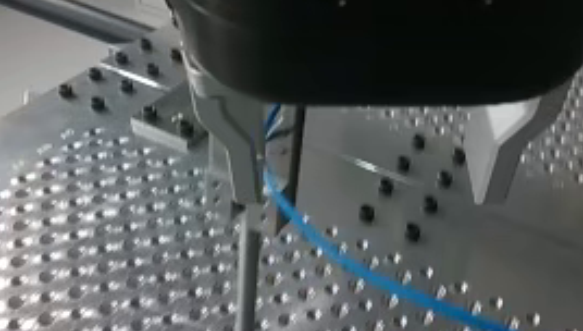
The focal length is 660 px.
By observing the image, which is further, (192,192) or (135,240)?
(192,192)

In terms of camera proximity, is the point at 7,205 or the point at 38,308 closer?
the point at 38,308

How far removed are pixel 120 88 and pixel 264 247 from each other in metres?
0.193

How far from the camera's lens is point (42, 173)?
41.7cm

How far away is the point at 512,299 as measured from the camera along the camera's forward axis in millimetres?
357

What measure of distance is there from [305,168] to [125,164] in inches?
4.58

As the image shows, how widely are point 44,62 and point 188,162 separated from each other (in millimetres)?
1608

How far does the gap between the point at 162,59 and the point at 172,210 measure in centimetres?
18.2

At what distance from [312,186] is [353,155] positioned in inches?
1.78

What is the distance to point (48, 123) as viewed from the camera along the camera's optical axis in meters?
0.459

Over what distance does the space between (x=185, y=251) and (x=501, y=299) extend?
0.175m

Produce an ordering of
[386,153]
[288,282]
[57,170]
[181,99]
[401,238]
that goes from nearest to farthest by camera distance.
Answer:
[288,282], [401,238], [57,170], [386,153], [181,99]

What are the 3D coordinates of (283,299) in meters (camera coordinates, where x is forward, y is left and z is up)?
(0.350, 0.004, -0.071)

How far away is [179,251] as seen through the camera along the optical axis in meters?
0.371

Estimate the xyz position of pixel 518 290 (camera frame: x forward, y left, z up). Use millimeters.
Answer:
(362, -126, -69)

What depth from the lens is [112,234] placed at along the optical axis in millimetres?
379

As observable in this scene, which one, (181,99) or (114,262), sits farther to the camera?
(181,99)

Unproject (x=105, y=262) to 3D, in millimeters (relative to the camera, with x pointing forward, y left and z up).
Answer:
(362, 100, -52)

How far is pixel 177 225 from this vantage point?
0.388 metres

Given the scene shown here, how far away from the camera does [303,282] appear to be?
0.357m

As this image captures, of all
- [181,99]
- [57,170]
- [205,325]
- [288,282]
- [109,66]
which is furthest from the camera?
[109,66]

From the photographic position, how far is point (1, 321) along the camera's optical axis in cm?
32.8

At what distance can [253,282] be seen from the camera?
26.5 cm
